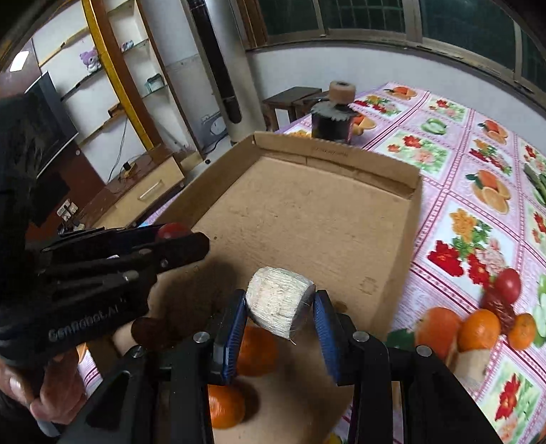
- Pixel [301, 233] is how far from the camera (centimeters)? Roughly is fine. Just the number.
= 19
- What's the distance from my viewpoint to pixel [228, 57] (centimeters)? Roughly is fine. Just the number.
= 134
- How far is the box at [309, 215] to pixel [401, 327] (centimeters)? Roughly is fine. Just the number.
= 13
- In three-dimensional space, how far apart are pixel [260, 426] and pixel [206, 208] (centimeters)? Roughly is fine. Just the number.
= 22
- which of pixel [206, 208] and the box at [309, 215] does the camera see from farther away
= pixel [206, 208]
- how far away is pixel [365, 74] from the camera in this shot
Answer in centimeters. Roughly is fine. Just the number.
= 104
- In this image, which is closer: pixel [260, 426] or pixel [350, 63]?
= pixel [260, 426]
